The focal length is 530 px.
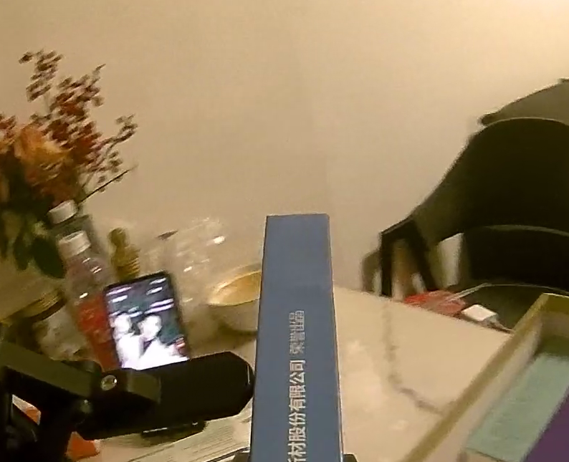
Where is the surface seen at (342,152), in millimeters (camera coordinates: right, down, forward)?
(119, -163, 1103)

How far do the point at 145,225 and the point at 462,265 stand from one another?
864 mm

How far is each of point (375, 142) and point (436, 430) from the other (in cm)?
93.2

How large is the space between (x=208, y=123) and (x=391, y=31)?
518 millimetres

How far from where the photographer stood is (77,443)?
19.47 inches

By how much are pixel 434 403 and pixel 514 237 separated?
34.55 inches

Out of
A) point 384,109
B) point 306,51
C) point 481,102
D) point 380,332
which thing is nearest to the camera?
point 380,332

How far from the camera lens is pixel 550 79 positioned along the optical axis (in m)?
1.63

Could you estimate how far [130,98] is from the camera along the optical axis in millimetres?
821

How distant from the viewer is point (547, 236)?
113.6 centimetres

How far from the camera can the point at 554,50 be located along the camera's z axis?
1.64 metres

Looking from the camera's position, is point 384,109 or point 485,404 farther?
point 384,109

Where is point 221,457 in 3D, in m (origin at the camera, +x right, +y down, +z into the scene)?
(-0.051, 0.175, 0.391)

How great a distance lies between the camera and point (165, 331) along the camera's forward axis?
0.51m

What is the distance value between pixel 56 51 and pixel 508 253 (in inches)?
42.02

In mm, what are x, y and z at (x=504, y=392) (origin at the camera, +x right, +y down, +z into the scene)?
(149, 105, 330)

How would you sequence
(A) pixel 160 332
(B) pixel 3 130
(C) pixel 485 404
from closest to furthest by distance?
(C) pixel 485 404
(A) pixel 160 332
(B) pixel 3 130

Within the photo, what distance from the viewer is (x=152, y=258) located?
2.132 ft

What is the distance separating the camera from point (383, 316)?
2.049 ft

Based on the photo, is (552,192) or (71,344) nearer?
(71,344)

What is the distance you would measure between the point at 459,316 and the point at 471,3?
0.86 m

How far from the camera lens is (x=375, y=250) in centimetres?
119.2

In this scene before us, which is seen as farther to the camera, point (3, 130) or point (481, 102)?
point (481, 102)
